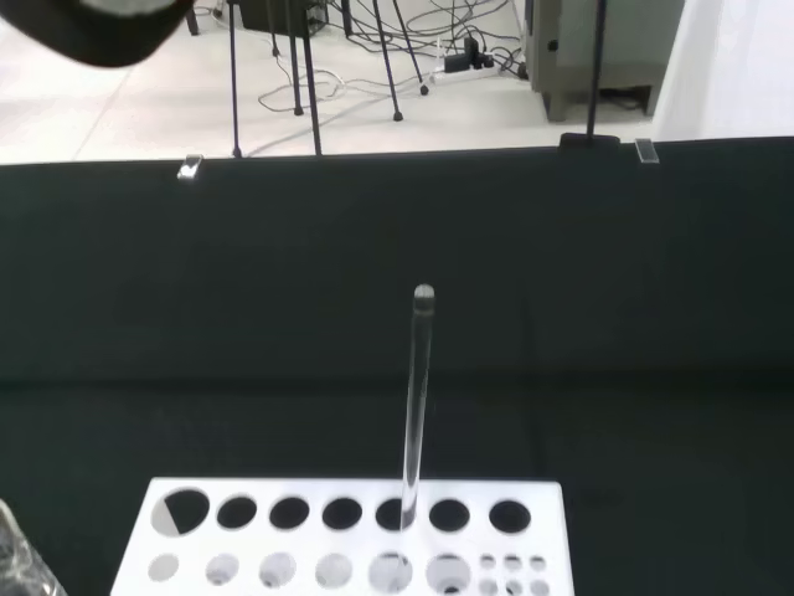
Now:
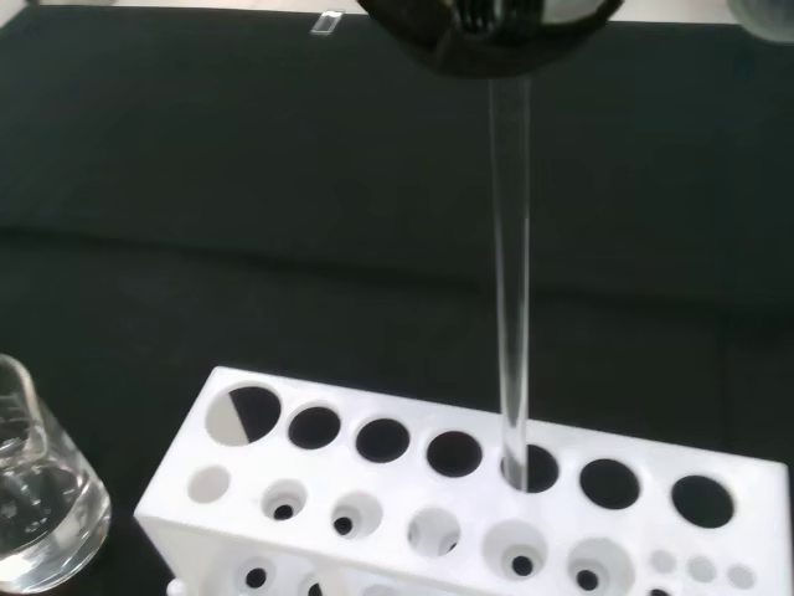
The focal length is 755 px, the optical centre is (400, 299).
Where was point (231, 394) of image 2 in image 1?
[167, 497]
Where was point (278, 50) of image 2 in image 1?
[150, 195]
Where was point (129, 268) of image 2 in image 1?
[47, 406]
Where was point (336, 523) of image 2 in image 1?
[264, 578]
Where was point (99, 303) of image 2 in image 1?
[25, 440]
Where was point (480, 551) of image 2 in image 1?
[368, 579]
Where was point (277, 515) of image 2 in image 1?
[217, 581]
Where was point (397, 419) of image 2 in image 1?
[298, 496]
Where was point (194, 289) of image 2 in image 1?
[108, 416]
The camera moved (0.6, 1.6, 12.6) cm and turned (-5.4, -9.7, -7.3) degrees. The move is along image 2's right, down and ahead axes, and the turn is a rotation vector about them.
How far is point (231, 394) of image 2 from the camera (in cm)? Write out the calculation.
Match in image 1: (167, 497)
Lens distortion: small
Without the rotation = (167, 497) rotated by (5.4, 9.7, 7.3) degrees = (287, 395)
Parallax in x = 287 - 231 = 56 px
Pixels from centre = 287 - 400 = -113 px
Depth = (focal length * move right - pixels from centre * move ahead) / parallax = (755 * 0.6 - (-113) * 12.6) / 56 = (453 - (-1423.8)) / 56 = 1876.8 / 56 = 33.5 cm
